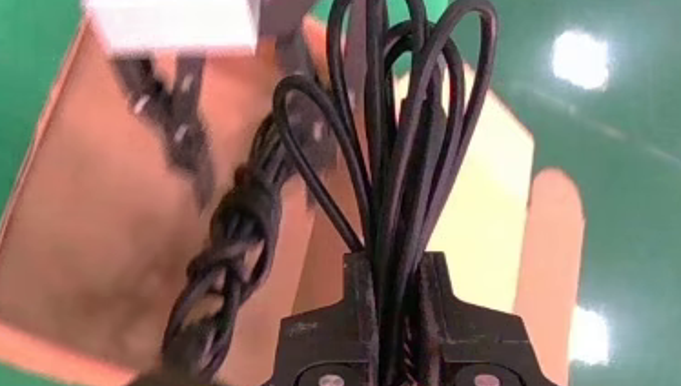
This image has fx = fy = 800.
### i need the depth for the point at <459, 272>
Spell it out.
fifty-five centimetres

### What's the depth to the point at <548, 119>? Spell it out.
sixty-five centimetres

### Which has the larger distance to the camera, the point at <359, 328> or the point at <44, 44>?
the point at <44, 44>

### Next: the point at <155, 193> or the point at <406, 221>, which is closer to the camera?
the point at <406, 221>

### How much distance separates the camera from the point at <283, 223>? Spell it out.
forty-eight centimetres

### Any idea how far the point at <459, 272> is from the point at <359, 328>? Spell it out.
forty-three centimetres

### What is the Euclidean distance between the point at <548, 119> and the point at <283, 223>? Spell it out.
twenty-seven centimetres

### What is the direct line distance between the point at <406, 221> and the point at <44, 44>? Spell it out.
thirty-five centimetres

